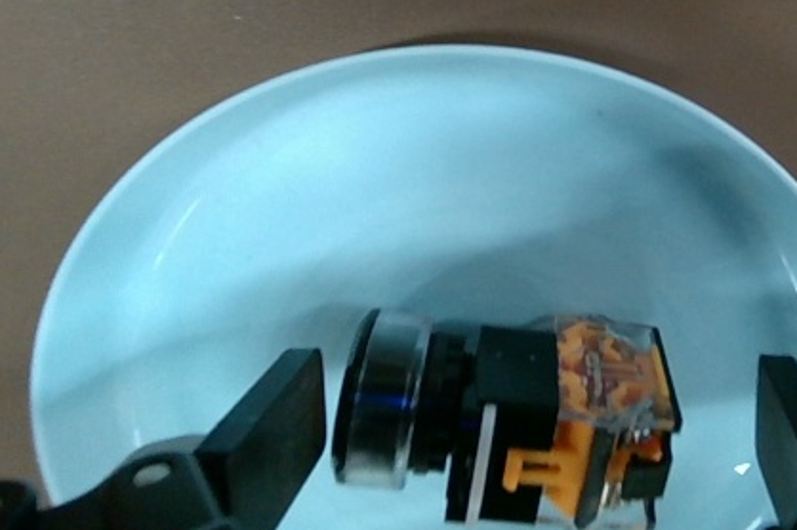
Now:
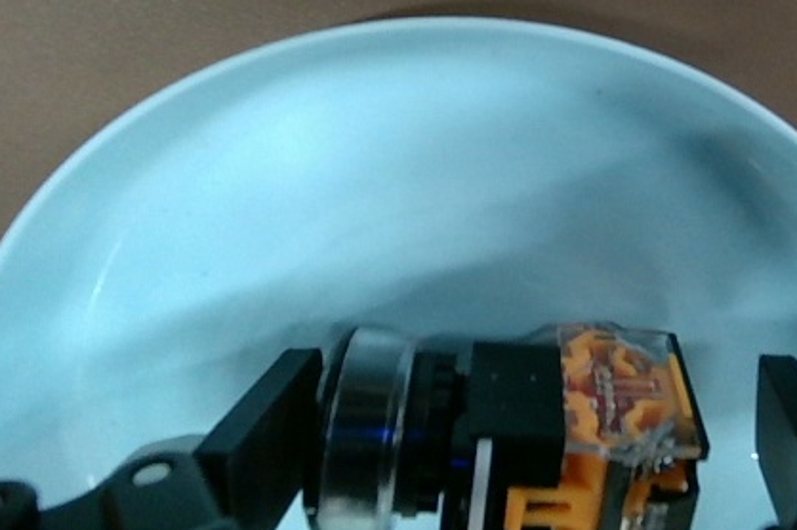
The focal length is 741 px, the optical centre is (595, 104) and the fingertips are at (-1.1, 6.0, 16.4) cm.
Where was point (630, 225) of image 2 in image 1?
[621, 230]
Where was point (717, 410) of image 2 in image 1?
[692, 393]
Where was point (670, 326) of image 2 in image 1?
[653, 321]
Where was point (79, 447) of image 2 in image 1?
[128, 403]
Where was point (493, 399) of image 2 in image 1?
[498, 373]
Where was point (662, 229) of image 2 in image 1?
[649, 234]
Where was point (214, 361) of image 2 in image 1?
[253, 333]
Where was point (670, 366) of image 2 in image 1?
[652, 355]
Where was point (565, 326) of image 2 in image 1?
[561, 317]
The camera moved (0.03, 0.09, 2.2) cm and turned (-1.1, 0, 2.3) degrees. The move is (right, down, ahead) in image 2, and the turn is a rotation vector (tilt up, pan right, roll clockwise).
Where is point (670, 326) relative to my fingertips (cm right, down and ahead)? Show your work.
Same point in image 1: (653, 321)
Lens distortion: small
Corrected for the turn = (653, 321) rotated by (1.1, 0, -2.3) degrees = (661, 303)
Shift in y = 303 - 326 = -23 px
Pixels from centre = 303 - 104 = 199 px
Depth = (focal length * move down - pixels from centre * move ahead) / shift = (741 * 0.09 - 199 * 2.2) / (-23) = (66.69 - 437.8) / (-23) = -371.11 / (-23) = 16.1 cm
Right of the camera = (x - centre x) * depth / focal length = (670 - 595) * 16.1 / 741 = 1.6 cm
Down from the camera = (y - centre y) * depth / focal length = (326 - 104) * 16.1 / 741 = 4.8 cm
Offset = (right, down, depth) - fingertips = (1.6, 4.8, 16.1) - (-1.1, 6.0, 16.4) = (2.7, -1.2, -0.3) cm
If I closed now, would that point be between the fingertips? maybe
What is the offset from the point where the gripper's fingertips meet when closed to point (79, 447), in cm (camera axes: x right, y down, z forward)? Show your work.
Same point in image 1: (128, 403)
Lens distortion: small
Corrected for the turn = (128, 403) rotated by (1.1, 0, -2.3) degrees = (144, 405)
Shift in x = 144 - 79 = 65 px
Pixels from centre = 144 - 595 = -451 px
Depth = (focal length * move right - pixels from centre * move ahead) / shift = (741 * 0.03 - (-451) * 2.2) / 65 = (22.23 - (-992.2)) / 65 = 1014.43 / 65 = 15.6 cm
Right of the camera ≈ -11.1 cm
Down from the camera ≈ 7.3 cm
Offset = (right, down, depth) - fingertips = (-11.1, 7.3, 15.6) - (-1.1, 6.0, 16.4) = (-10.0, 1.3, -0.8) cm
If I closed now, would that point be between the fingertips? no
